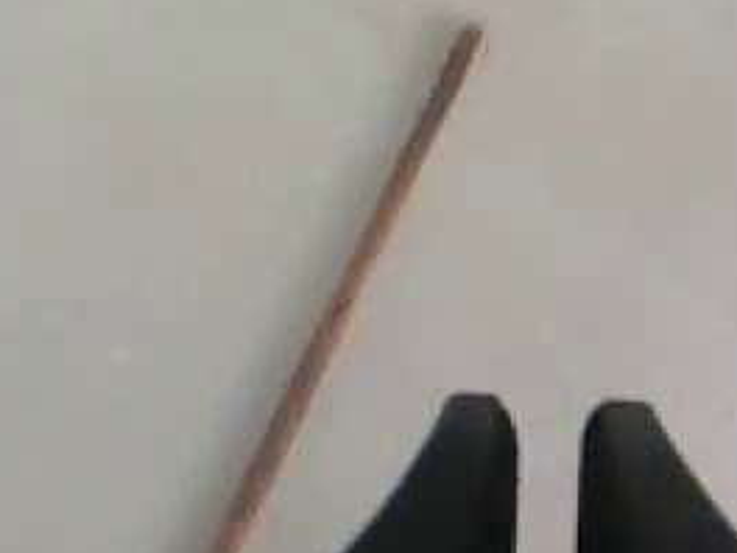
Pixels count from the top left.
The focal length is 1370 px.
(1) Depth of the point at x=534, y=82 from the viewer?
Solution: About 14.3 inches
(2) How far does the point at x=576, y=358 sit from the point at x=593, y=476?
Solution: About 10.9 inches
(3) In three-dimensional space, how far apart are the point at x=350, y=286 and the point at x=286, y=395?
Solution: About 1.2 inches
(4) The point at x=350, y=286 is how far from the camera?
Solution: About 13.7 inches
